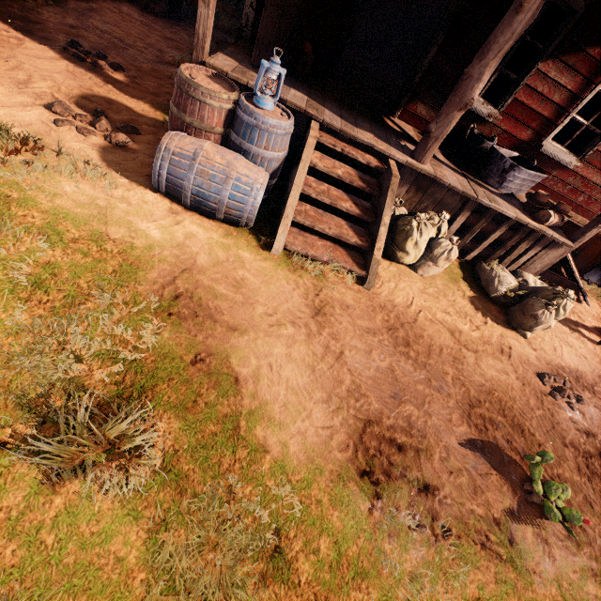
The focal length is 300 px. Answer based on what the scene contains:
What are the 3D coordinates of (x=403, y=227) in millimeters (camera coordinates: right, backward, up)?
(1390, -4062, 984)

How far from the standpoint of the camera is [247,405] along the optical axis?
2.19 metres

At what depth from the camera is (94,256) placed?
90.5 inches

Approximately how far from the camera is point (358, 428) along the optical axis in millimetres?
2451

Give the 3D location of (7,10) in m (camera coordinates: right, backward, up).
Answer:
(-4.07, -4.18, 4.03)

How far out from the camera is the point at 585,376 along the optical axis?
4512 mm

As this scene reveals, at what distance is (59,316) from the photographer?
2.00 m

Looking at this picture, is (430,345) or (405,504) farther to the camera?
(430,345)

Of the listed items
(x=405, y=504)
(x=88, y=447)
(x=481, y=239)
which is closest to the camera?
(x=88, y=447)

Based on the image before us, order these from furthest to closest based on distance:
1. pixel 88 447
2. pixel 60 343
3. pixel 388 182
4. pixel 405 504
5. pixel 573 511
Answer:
pixel 388 182, pixel 573 511, pixel 405 504, pixel 60 343, pixel 88 447

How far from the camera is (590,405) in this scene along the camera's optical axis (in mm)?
4074

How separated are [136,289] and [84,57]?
409 cm

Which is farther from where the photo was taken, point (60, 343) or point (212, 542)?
point (60, 343)

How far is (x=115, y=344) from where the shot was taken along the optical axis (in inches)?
81.3

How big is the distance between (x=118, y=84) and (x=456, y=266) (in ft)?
18.9

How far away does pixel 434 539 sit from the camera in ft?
7.28

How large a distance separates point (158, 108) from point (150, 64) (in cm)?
163

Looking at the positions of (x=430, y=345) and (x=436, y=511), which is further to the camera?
(x=430, y=345)

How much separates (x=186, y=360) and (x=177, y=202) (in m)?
1.73

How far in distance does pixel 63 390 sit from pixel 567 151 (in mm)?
8201

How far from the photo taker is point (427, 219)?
14.3 ft

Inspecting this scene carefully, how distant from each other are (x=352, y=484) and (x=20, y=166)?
11.9 ft

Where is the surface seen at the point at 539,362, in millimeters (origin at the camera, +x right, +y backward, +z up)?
(3368, -4234, -867)
